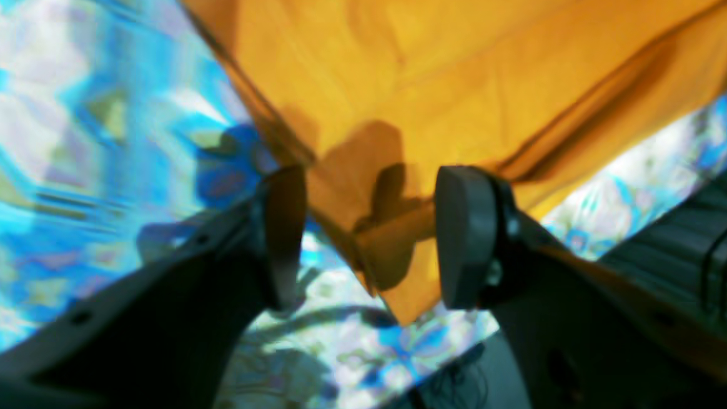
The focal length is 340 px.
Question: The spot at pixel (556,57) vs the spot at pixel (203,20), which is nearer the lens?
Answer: the spot at pixel (203,20)

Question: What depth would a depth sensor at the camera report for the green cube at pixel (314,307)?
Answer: green cube not found

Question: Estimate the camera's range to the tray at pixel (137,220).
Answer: no tray in this image

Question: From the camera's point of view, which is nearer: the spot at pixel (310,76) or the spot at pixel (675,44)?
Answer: the spot at pixel (310,76)

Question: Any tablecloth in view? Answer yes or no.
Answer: yes

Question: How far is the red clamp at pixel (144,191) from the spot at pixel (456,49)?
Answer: no red clamp in this image

